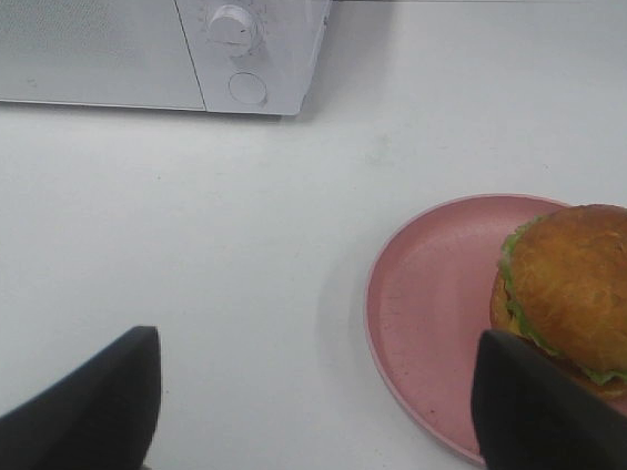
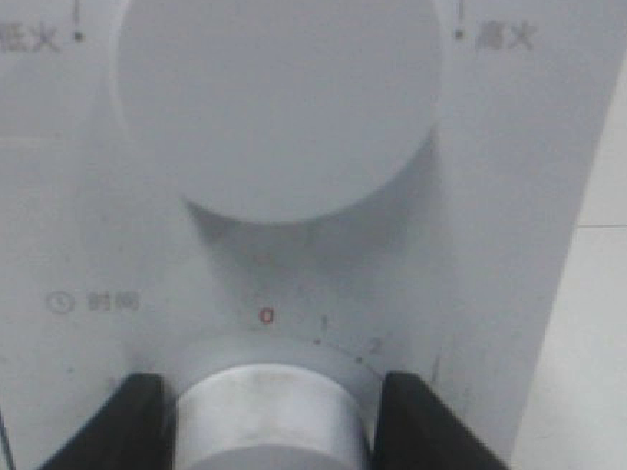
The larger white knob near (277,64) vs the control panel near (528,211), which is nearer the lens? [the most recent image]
larger white knob
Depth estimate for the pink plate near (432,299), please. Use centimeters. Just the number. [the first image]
39.5
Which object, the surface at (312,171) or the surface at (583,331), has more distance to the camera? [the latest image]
surface at (583,331)
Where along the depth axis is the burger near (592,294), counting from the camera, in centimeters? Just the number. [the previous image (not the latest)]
28.7
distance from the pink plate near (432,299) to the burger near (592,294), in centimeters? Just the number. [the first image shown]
12.5
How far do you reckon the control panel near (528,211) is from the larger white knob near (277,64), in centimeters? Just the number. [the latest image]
5.0
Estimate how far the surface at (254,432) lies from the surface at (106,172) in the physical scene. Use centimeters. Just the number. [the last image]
4.4
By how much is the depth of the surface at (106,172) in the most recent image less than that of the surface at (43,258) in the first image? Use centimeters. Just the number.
35.4
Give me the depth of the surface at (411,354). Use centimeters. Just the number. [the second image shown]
12.0
